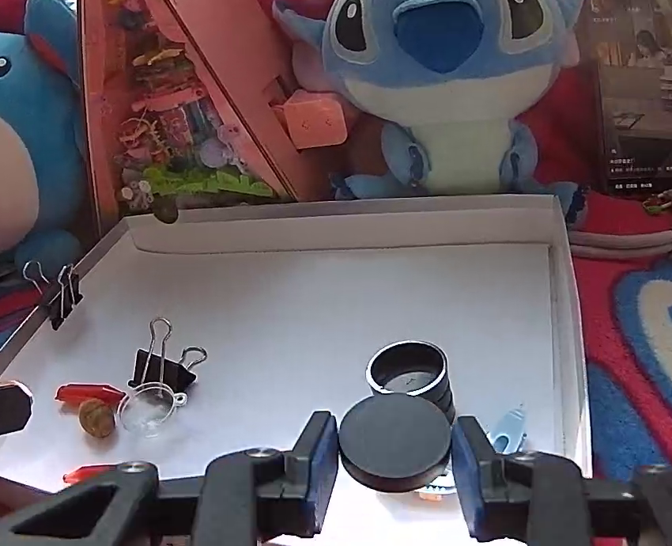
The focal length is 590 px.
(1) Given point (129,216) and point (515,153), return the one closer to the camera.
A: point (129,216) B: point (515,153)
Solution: B
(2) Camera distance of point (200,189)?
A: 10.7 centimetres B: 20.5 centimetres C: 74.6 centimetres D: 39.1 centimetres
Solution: D
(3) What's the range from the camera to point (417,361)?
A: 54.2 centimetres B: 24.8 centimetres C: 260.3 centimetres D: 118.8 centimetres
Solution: B
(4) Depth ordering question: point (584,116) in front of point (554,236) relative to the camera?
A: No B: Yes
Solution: A
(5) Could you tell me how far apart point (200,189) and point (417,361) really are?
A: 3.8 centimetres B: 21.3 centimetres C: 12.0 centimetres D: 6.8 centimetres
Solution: B
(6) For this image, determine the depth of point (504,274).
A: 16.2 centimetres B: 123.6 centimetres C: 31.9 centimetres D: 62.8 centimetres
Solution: C
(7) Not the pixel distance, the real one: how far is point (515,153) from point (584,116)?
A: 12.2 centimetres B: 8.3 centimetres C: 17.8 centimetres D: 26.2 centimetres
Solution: B
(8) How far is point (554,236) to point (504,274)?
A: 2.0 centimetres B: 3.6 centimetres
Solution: B
